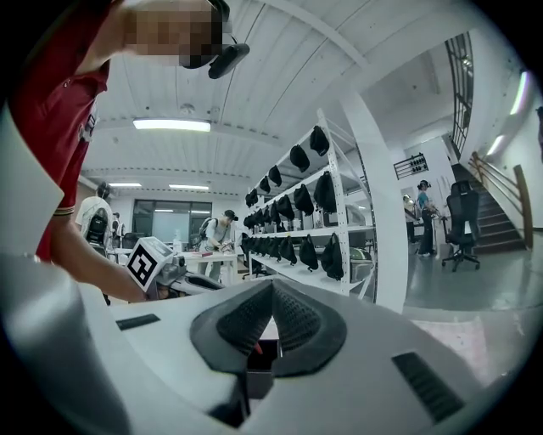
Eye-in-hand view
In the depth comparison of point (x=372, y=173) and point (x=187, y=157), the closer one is point (x=372, y=173).
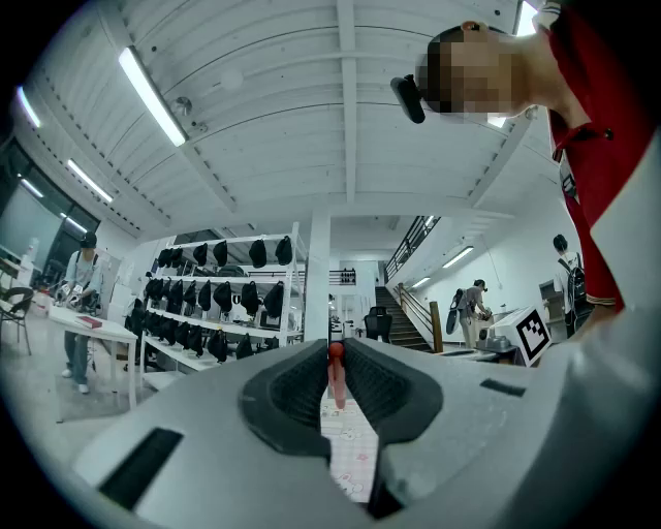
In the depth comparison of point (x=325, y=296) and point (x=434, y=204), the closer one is point (x=325, y=296).
